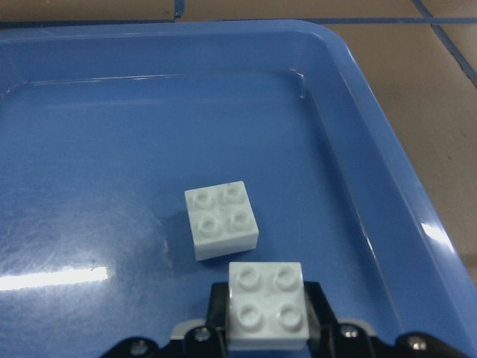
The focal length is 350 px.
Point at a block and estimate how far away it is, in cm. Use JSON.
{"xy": [224, 229], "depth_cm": 16.9}
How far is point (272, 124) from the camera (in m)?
0.238
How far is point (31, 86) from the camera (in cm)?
24.2
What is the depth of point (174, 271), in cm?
17.4
